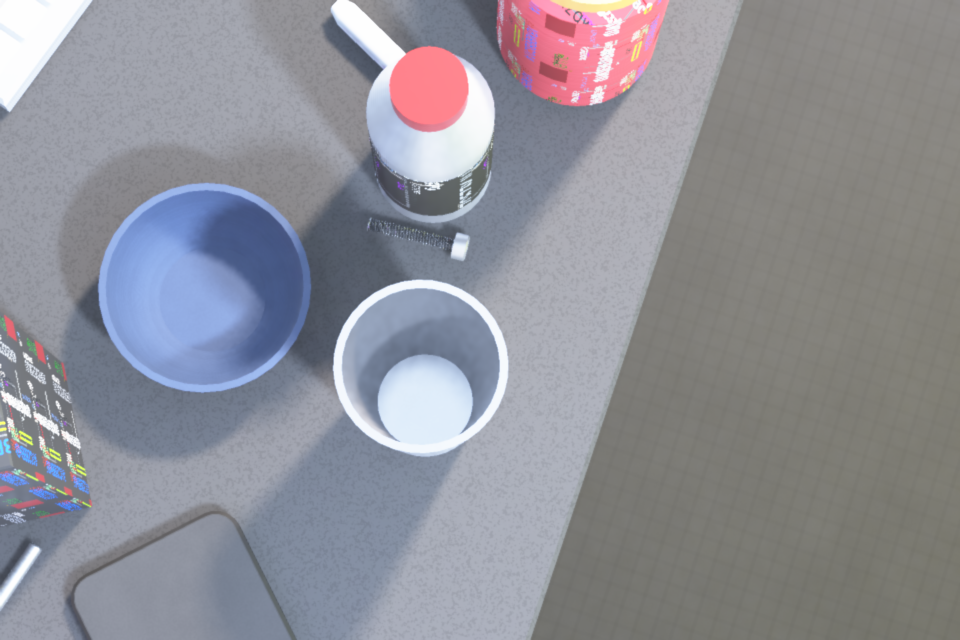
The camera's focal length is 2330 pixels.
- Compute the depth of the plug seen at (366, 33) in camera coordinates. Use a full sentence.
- The range from the camera to the plug seen at (366, 33) is 100.7 cm.
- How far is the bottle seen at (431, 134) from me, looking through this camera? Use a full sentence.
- The bottle seen at (431, 134) appears at a camera distance of 89.2 cm.
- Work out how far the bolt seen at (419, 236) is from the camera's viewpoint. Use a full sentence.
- The bolt seen at (419, 236) lies at roughly 99.7 cm from the camera.
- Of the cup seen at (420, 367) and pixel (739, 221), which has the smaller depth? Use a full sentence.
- Of the cup seen at (420, 367) and pixel (739, 221), the shallower in depth is the cup seen at (420, 367).
